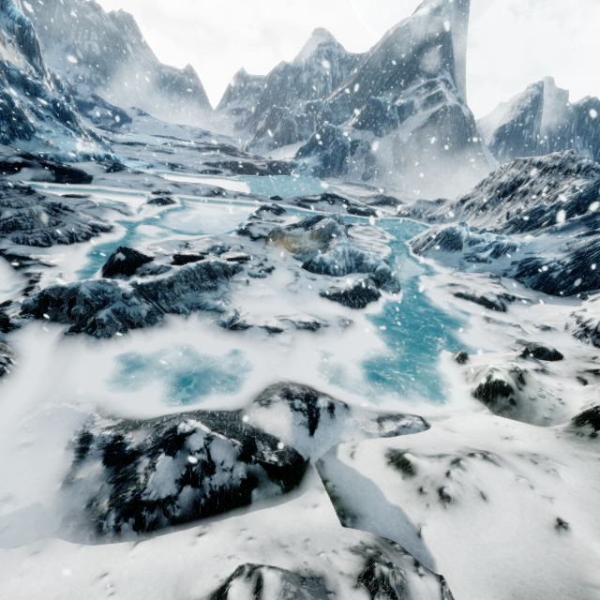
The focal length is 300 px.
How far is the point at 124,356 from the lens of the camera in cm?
483

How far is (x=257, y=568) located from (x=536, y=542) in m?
2.43

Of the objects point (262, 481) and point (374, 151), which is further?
point (374, 151)

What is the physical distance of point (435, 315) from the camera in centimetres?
814

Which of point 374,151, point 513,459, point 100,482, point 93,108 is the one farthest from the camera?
point 93,108

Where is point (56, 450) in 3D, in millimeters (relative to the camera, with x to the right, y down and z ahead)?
(-2618, 1619, 3229)

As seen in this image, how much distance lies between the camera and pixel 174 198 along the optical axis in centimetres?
1427

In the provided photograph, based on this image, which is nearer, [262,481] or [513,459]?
[262,481]

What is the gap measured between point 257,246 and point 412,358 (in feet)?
19.7

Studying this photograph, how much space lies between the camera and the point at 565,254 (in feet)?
35.0

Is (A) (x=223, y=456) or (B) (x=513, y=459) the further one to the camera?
(B) (x=513, y=459)

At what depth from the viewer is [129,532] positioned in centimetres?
263

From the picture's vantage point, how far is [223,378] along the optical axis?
4871 millimetres

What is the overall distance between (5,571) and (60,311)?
12.2 ft

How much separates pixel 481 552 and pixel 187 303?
552 centimetres

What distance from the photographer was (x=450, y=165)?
122 ft

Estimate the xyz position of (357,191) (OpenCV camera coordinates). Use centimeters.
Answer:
(515, -967, 2680)

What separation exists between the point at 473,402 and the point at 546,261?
869 centimetres

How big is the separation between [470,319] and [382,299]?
238cm

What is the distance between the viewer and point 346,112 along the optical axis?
5175cm

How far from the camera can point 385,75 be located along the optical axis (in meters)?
51.0

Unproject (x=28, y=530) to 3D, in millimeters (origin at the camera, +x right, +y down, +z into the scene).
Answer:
(-2368, 2008, 2617)

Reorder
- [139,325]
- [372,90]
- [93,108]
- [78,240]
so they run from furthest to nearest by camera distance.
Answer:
1. [93,108]
2. [372,90]
3. [78,240]
4. [139,325]
